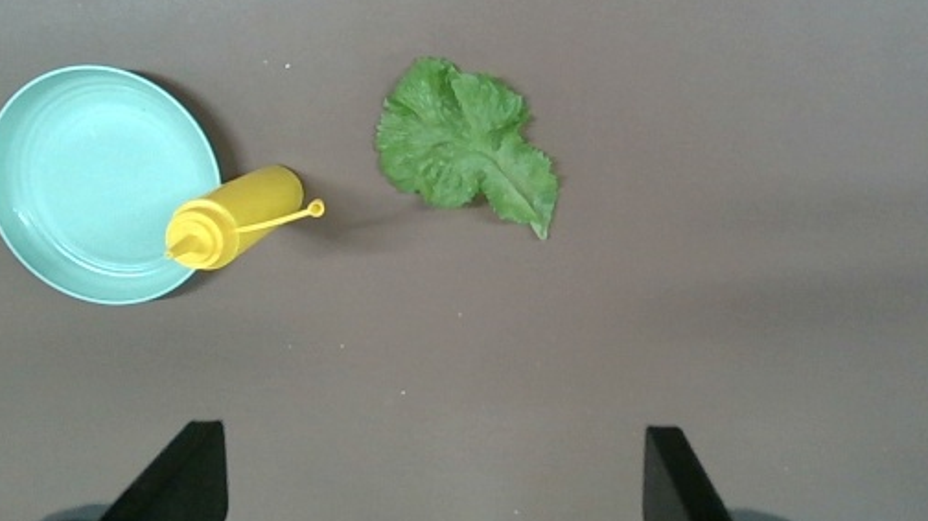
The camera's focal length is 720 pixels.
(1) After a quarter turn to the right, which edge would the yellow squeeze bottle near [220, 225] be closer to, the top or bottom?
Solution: top
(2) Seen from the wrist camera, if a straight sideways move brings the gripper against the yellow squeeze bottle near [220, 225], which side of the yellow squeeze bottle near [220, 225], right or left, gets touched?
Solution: right
